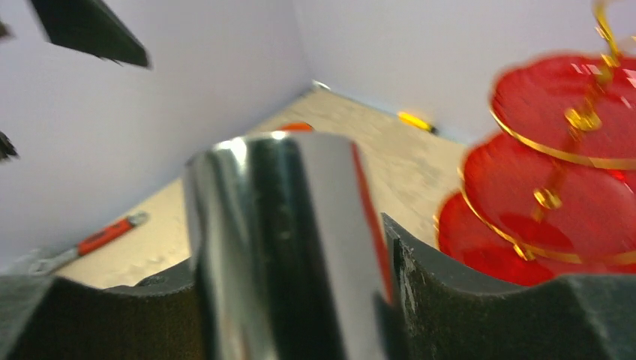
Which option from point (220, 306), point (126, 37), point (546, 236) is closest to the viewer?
point (220, 306)

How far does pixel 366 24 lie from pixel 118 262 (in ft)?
2.158

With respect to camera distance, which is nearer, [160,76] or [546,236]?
[546,236]

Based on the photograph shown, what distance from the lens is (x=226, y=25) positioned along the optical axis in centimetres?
69.2

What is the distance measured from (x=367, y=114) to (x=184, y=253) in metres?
0.478

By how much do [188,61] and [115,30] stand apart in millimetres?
535

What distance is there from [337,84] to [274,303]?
815mm

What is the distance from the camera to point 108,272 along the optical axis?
574 millimetres

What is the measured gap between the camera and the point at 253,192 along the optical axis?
99mm

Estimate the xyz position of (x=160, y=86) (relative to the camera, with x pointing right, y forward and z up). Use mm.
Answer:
(-333, 659, 201)

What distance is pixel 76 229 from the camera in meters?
0.669

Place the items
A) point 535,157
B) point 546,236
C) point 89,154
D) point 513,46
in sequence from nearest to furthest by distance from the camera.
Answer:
1. point 546,236
2. point 535,157
3. point 513,46
4. point 89,154

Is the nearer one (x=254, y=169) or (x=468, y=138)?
(x=254, y=169)

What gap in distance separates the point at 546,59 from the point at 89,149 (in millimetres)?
741

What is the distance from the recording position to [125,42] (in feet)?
0.639

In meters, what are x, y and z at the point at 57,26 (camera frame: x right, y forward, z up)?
(-0.164, 0.197, 0.097)

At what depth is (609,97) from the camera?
27.8 centimetres

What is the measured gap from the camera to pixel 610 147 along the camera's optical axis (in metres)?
0.258

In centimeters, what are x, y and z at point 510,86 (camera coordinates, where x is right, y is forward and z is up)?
(18.1, 31.4, 9.6)

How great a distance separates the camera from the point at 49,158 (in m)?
0.587

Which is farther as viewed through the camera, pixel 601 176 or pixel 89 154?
pixel 89 154

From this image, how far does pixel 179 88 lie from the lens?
685 mm

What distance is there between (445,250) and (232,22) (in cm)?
62.5
